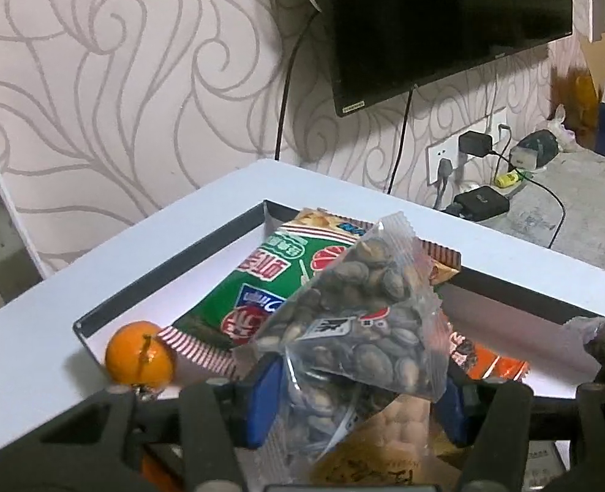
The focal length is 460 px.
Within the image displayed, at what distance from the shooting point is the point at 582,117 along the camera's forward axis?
1.265 m

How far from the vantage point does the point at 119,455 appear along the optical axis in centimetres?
6.8

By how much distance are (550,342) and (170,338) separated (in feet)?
0.670

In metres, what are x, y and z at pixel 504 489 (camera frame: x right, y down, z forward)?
(0.030, 0.037, 0.057)

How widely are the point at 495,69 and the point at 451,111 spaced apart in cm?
20.6

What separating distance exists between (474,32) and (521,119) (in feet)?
1.536

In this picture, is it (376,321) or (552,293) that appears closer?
(376,321)

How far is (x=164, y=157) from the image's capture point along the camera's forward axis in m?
0.572

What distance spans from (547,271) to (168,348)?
9.73 inches

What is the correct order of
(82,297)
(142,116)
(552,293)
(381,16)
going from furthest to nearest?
(381,16)
(142,116)
(82,297)
(552,293)

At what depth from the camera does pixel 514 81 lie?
1047mm

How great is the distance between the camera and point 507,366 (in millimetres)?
199

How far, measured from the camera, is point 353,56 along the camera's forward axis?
598 mm

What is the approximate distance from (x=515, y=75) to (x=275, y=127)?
75.2 centimetres

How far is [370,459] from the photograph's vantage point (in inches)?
6.18

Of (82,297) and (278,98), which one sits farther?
(278,98)

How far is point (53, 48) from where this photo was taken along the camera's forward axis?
1.410 feet

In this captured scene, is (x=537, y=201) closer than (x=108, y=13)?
No

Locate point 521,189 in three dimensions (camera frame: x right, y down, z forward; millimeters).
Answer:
(534, -143, 1022)

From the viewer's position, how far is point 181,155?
1.928 ft

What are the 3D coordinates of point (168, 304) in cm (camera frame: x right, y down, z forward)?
(-9.2, 3.9, 30.0)

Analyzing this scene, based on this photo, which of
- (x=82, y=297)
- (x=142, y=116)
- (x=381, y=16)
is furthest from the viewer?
(x=381, y=16)

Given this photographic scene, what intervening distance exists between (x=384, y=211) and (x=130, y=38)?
0.372 metres
